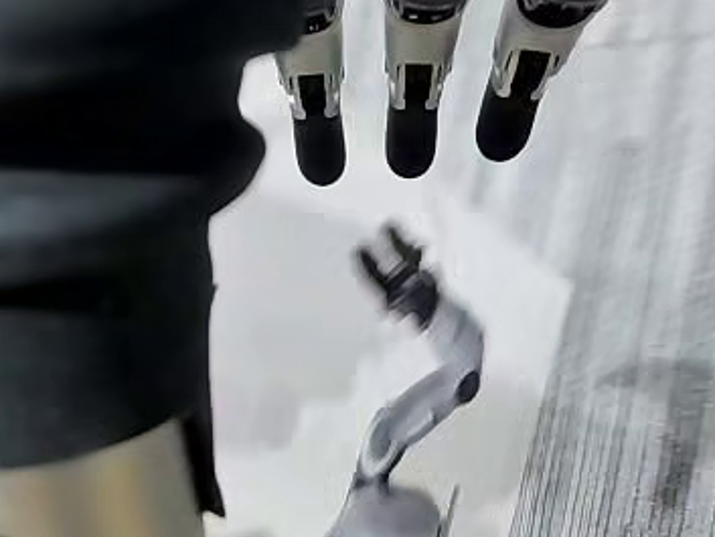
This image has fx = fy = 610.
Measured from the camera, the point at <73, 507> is 2.5 in away.
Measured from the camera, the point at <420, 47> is 5.3 in away.
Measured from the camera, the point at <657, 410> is 21.0 in away.
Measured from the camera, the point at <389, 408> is 12.1 in away.
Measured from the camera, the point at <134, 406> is 2.5 in away.
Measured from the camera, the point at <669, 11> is 23.9 in away.
